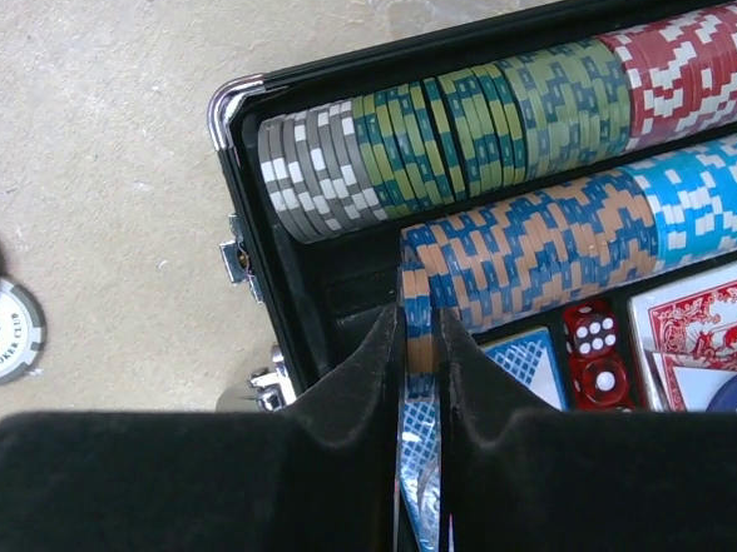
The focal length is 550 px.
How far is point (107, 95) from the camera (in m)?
0.18
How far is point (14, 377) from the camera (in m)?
0.19
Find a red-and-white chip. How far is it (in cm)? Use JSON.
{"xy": [722, 63], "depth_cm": 16.7}
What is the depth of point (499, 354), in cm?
18.7
